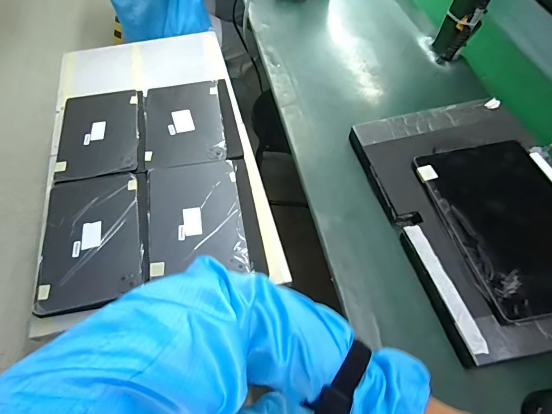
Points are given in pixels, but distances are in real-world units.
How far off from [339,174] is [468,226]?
0.199m

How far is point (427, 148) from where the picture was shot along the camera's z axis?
1.926 ft

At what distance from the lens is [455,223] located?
0.514 metres

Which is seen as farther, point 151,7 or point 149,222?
point 151,7

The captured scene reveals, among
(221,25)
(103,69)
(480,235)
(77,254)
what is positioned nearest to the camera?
(480,235)

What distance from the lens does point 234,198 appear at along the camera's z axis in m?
0.675

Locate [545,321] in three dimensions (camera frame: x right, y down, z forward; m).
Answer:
(0.309, 0.133, 0.449)

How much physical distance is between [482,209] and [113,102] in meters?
0.755

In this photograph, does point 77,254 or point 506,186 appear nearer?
point 506,186

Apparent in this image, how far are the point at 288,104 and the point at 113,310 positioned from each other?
1.726 feet

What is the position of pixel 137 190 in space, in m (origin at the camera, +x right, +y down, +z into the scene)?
(-0.269, -0.032, 0.677)

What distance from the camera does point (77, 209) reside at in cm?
63.2

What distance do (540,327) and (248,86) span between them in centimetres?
119.8

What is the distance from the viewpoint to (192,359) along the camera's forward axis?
28.1cm

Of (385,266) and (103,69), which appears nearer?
(385,266)

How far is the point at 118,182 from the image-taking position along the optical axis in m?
0.682

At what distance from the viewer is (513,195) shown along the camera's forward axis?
1.731ft

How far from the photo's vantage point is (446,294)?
1.538 feet

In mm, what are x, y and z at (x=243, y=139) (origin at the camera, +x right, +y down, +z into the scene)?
(-75, -151, 802)

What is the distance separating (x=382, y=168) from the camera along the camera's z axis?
575 millimetres

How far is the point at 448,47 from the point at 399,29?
115 millimetres

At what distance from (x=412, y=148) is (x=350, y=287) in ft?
0.808

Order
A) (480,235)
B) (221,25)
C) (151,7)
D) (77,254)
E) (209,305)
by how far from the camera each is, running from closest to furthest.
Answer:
(209,305) < (480,235) < (77,254) < (151,7) < (221,25)
